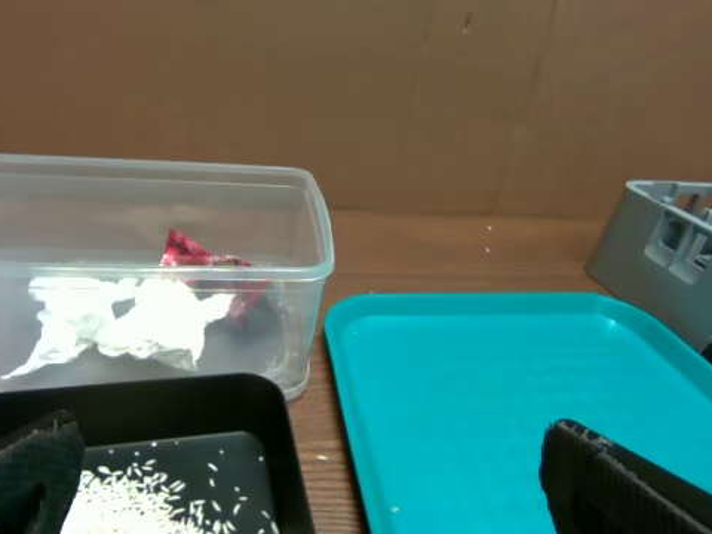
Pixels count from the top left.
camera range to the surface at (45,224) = 40.8 centimeters.
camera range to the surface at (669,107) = 64.0 centimeters.
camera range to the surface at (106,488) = 24.6 centimeters.
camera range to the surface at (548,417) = 34.7 centimeters.
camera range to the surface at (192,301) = 27.5 centimeters.
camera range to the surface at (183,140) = 55.2 centimeters.
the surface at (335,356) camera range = 35.7 centimeters.
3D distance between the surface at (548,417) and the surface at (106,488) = 28.6 centimeters.
